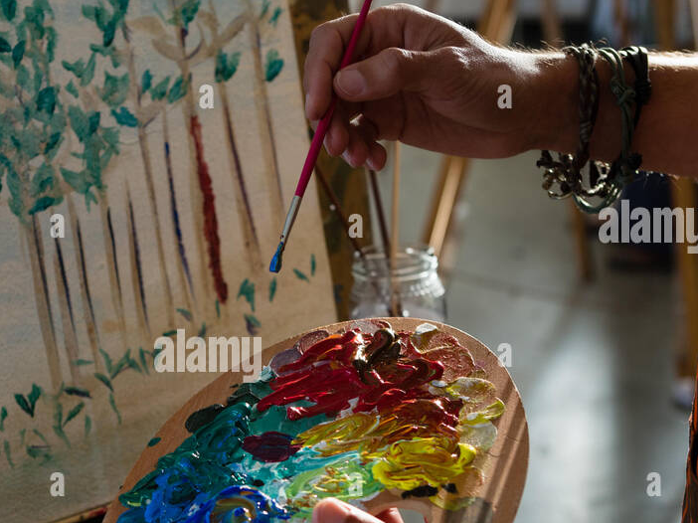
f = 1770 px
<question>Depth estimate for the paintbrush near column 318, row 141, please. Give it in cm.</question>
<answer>Around 107.0 cm.</answer>
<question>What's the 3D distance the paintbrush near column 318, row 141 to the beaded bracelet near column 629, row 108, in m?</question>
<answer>Around 0.201 m.</answer>
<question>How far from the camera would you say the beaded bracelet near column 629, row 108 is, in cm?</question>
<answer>Around 110.5 cm.</answer>
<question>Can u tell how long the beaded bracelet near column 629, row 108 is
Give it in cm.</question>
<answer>Around 10.5 cm.</answer>
